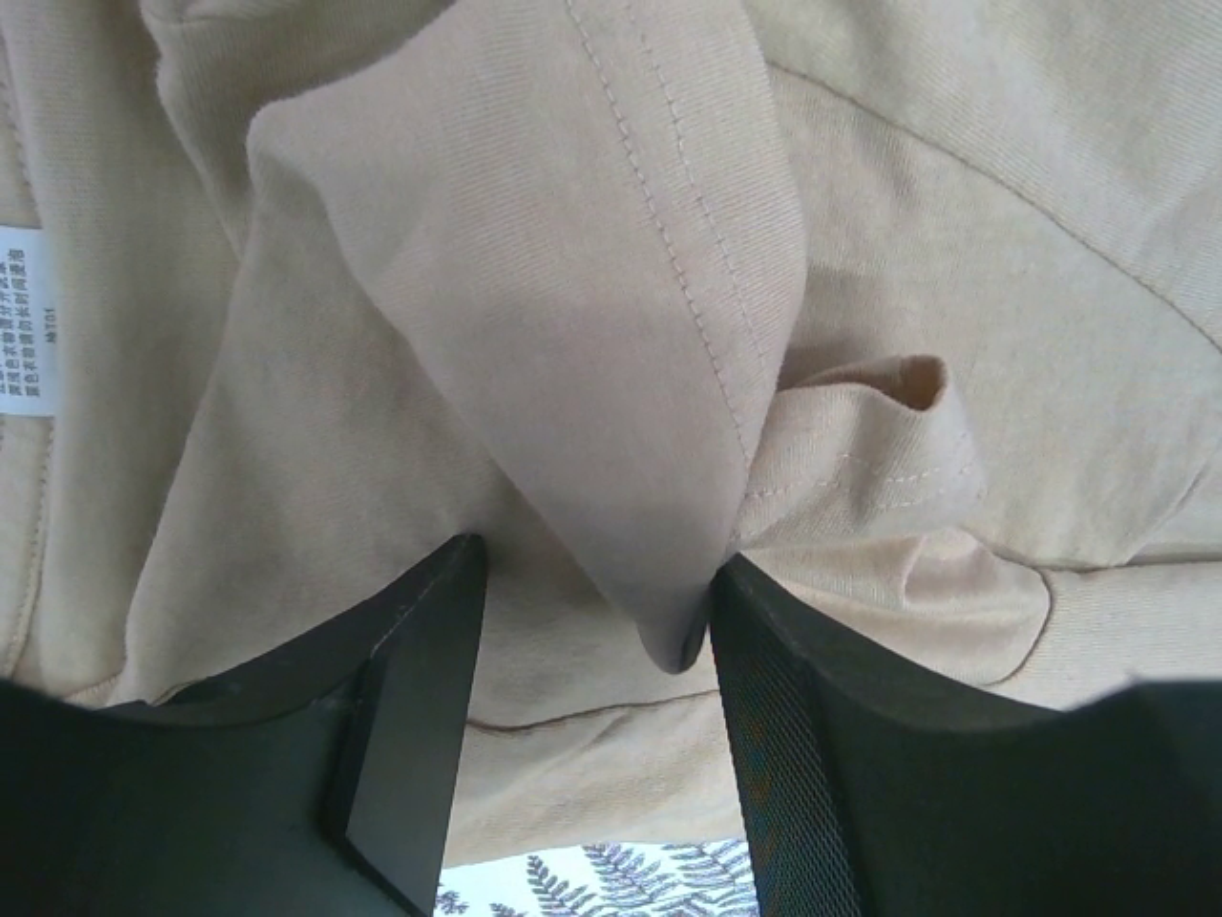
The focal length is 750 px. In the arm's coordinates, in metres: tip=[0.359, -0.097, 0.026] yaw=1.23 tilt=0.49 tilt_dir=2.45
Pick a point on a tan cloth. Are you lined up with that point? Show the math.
Tan cloth: pixel (413, 272)
Spot straight below the gripper: (589, 555)
Gap right in the image: about -0.029 m
Gap up in the image: about 0.058 m
Image right, in the arm's axes = (cos(yaw), sin(yaw)) = (cos(1.23), sin(1.23)) = (0.334, 0.942)
Image up, in the arm's axes = (-sin(yaw), cos(yaw)) = (-0.942, 0.334)
Move = gap right * image right + gap up * image up = -0.029 * (0.334, 0.942) + 0.058 * (-0.942, 0.334) = (-0.064, -0.008) m
Target = tip + move = (0.359, -0.097) + (-0.064, -0.008) = (0.295, -0.105) m
Length of the move = sqrt((-0.064)^2 + (-0.008)^2) = 0.064 m
Lined up (within 0.02 m)? 0.064 >= 0.02, so no
